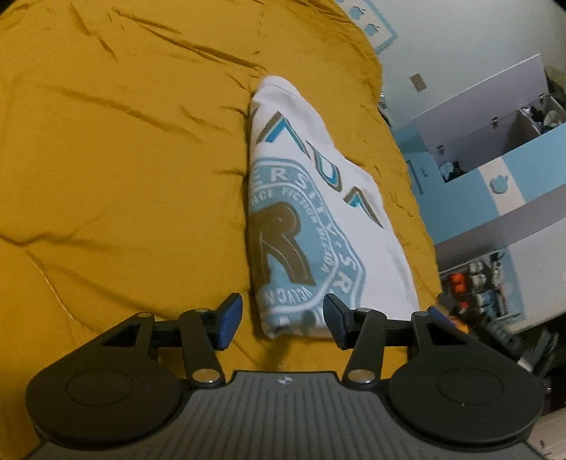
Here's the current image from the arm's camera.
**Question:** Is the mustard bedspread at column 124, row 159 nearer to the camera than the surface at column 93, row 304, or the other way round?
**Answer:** The surface at column 93, row 304

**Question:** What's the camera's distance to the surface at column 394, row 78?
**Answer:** Approx. 183.9cm

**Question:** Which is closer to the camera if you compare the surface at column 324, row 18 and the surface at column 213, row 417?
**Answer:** The surface at column 213, row 417

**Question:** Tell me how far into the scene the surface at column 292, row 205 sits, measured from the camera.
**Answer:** Approx. 22.5cm

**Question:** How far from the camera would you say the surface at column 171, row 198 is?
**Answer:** Approx. 18.6cm

